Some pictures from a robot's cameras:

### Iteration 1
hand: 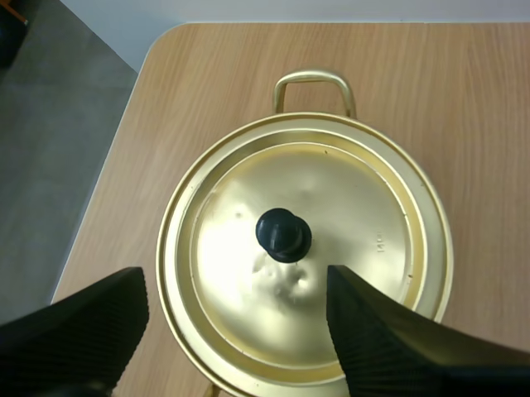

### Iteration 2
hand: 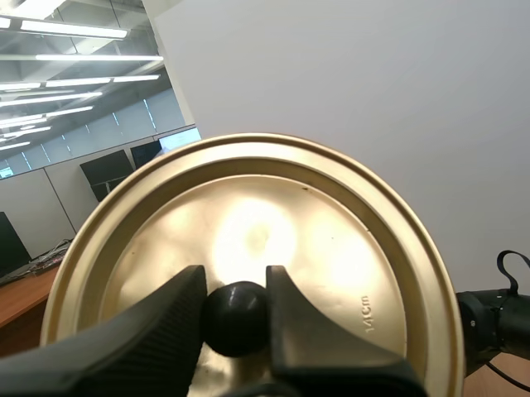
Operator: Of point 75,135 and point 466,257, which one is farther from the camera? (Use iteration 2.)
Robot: point 75,135
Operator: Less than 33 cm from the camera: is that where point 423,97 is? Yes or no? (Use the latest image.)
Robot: no
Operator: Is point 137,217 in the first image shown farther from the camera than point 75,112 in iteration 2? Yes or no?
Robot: no
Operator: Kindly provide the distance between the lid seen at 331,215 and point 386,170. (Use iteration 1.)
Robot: 4.1 cm
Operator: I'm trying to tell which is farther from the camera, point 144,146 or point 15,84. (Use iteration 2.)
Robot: point 15,84
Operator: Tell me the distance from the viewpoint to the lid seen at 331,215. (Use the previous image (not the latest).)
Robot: 18.6 cm
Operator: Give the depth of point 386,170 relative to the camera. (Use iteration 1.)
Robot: 18.6 cm
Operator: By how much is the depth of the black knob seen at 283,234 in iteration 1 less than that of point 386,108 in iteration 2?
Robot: 36.9 cm
